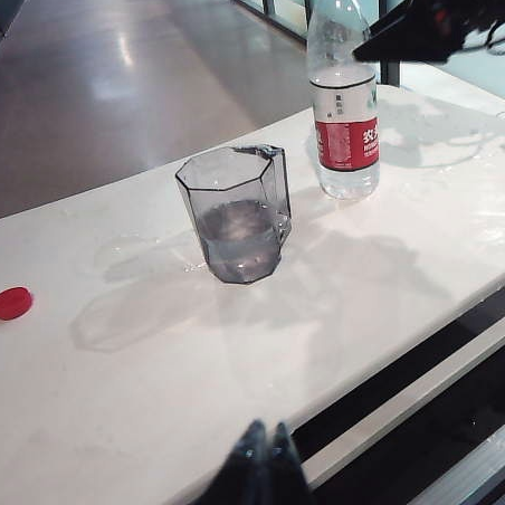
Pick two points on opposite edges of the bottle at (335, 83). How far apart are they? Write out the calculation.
Actual size ≈ 6.2 cm
Opposite edges: (311, 86), (375, 79)
Size in the image = √((375 - 311)² + (86 - 79)²) = 64 px
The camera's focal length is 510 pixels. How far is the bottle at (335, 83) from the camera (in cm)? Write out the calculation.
Depth = focal length × actual size / size in the image = 510 × 6.2 / 64 = 49.4 cm
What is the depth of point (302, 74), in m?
3.001
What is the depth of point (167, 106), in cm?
276.3
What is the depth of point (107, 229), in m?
0.554
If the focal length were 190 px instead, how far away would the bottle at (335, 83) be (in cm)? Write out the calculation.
Depth = focal length × actual size / size in the image = 190 × 6.2 / 64 = 18.4 cm
